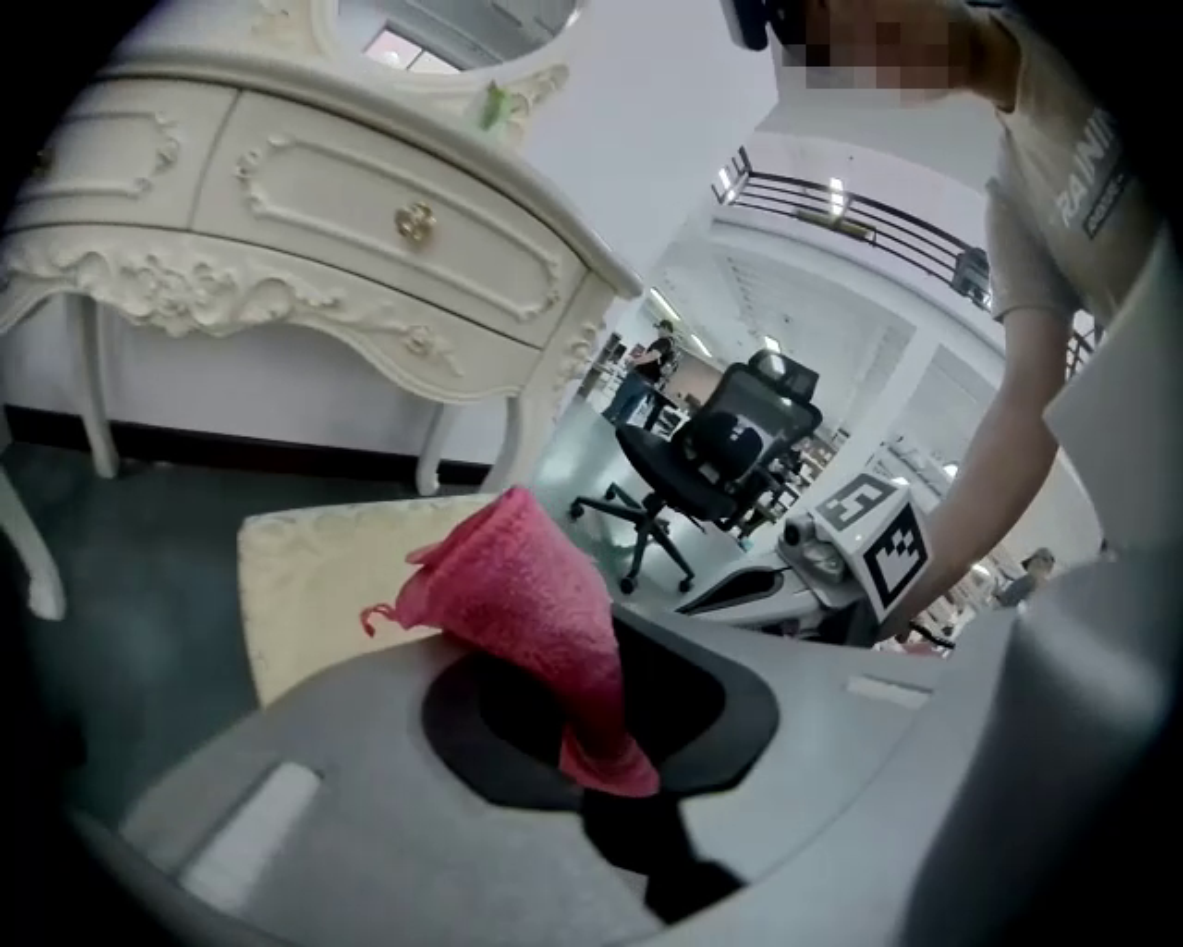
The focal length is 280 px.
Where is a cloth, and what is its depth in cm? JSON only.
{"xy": [507, 583], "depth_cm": 8.1}
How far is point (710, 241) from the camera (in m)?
2.693
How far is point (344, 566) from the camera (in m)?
0.173
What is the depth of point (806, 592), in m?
0.151
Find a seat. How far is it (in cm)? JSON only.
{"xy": [725, 444], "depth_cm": 128.2}
